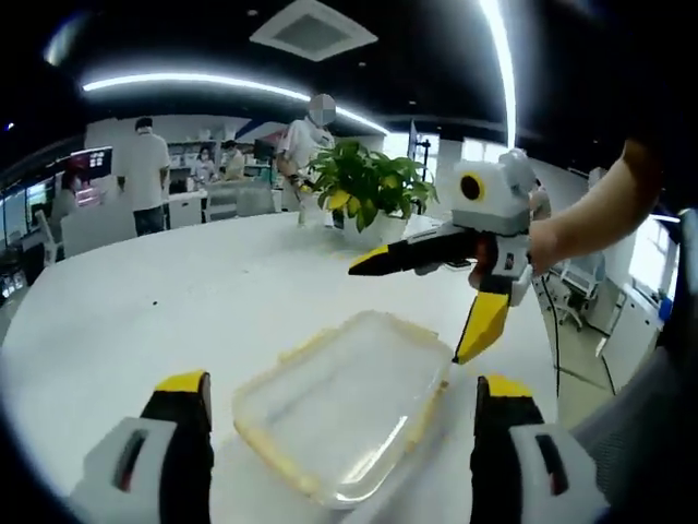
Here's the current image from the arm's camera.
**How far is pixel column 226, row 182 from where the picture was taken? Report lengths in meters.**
2.400 m.

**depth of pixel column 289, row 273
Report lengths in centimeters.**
47.3 cm.

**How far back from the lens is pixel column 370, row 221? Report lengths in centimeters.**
61.0 cm.

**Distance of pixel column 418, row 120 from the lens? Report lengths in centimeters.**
453.5 cm.

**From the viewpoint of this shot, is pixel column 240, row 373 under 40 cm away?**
Yes.

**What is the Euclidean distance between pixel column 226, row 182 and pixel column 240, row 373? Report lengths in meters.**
2.822 m.

